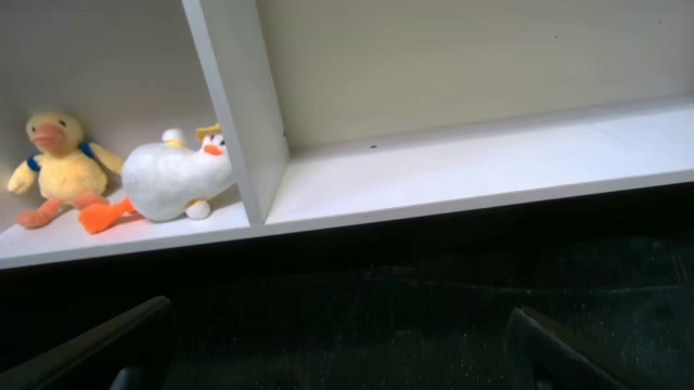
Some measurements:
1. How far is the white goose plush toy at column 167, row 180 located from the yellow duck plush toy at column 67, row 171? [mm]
167 millimeters
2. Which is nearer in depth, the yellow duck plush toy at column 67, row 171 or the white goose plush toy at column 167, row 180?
the white goose plush toy
